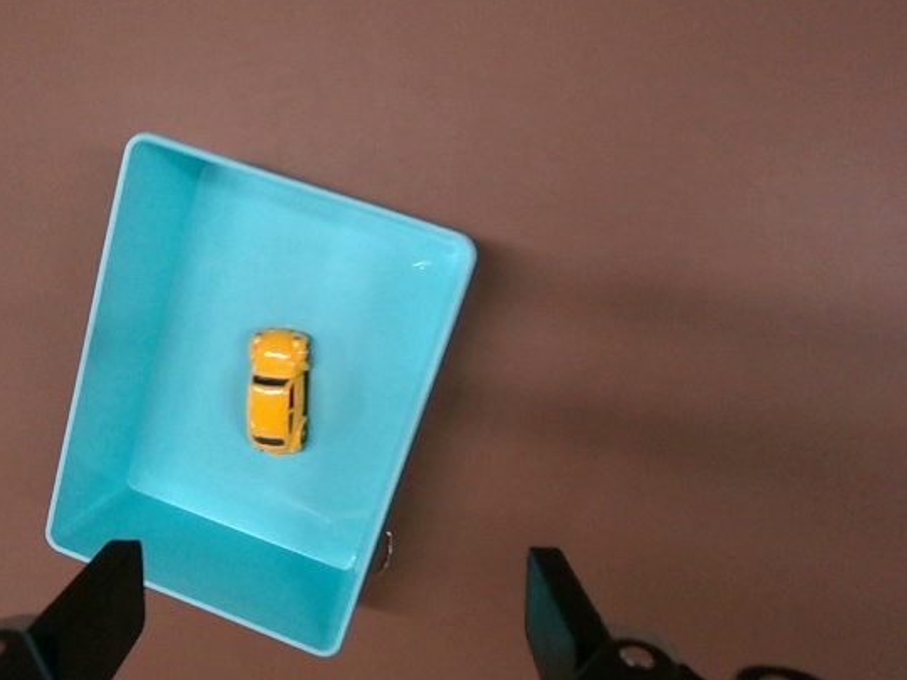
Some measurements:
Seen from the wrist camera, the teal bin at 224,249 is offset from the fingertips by 11.5 centimeters left.
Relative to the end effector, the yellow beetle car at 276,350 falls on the left.
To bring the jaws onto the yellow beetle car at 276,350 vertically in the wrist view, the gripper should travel 2.1 centimeters up.
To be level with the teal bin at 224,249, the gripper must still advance 37.7 centimeters.
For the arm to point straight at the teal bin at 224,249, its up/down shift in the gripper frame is 10.1 centimeters up.
